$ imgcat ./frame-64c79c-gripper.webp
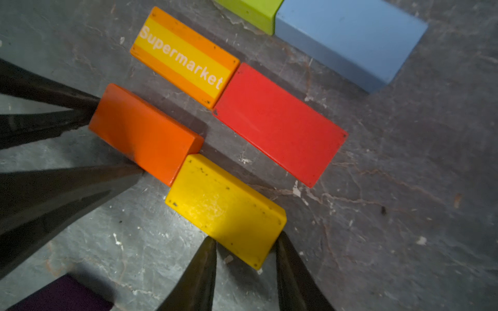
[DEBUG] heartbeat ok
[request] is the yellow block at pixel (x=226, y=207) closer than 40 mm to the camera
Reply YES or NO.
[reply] NO
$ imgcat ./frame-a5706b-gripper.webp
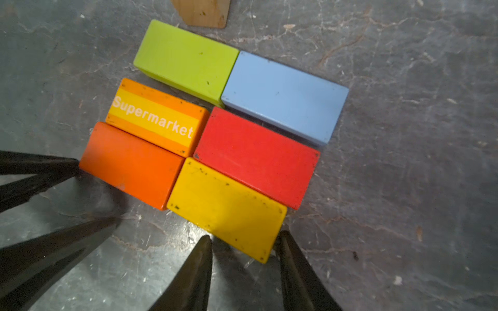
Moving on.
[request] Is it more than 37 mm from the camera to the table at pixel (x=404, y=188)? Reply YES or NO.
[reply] YES
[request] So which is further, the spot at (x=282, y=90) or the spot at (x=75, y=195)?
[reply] The spot at (x=75, y=195)
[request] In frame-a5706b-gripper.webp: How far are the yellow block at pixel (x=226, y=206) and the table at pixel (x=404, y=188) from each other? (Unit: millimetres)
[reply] 94 mm
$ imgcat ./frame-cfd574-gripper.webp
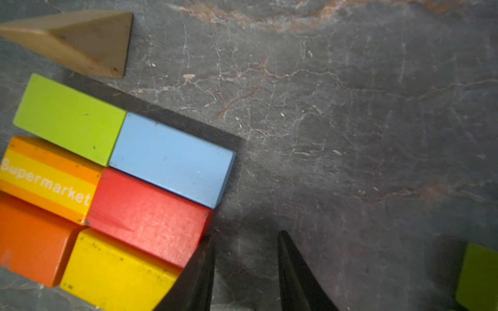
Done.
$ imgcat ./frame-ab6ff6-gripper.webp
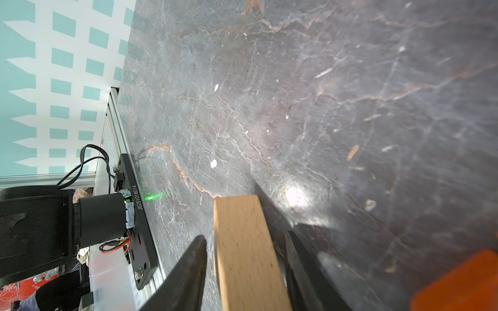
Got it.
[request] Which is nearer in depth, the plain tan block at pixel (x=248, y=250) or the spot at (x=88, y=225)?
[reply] The plain tan block at pixel (x=248, y=250)
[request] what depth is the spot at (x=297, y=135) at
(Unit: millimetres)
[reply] 94 mm
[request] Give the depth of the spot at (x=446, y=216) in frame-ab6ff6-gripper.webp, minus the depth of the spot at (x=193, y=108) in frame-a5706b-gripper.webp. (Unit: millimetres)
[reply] -40 mm
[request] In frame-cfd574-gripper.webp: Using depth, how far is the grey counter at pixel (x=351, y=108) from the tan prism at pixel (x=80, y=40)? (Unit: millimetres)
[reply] 142 mm
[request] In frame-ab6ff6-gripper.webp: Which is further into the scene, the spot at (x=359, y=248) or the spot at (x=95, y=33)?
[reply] The spot at (x=95, y=33)
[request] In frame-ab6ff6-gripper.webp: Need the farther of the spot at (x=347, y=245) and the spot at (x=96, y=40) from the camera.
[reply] The spot at (x=96, y=40)
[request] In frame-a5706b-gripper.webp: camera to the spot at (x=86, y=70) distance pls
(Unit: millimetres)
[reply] 128 mm
